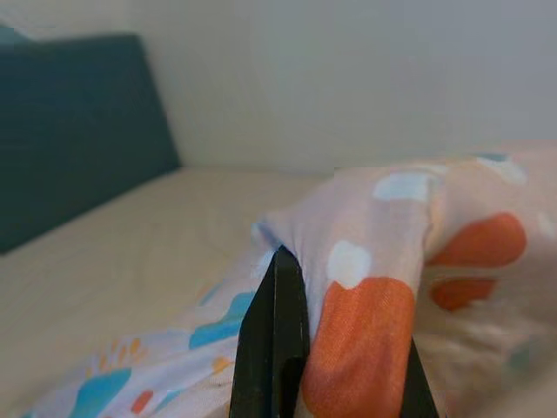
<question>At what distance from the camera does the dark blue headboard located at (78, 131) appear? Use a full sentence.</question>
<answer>From where the picture was taken, the dark blue headboard located at (78, 131) is about 90.9 centimetres away.</answer>
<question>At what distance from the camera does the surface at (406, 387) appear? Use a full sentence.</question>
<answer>From where the picture was taken, the surface at (406, 387) is about 5.9 centimetres away.</answer>
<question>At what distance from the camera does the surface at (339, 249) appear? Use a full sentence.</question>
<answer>From where the picture was taken, the surface at (339, 249) is about 7.6 centimetres away.</answer>
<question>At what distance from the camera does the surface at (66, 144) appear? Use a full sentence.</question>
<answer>From where the picture was taken, the surface at (66, 144) is about 89.1 centimetres away.</answer>
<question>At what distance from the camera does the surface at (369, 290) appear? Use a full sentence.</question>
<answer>From where the picture was taken, the surface at (369, 290) is about 6.7 centimetres away.</answer>
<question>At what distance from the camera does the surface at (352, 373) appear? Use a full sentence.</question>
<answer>From where the picture was taken, the surface at (352, 373) is about 6.0 centimetres away.</answer>
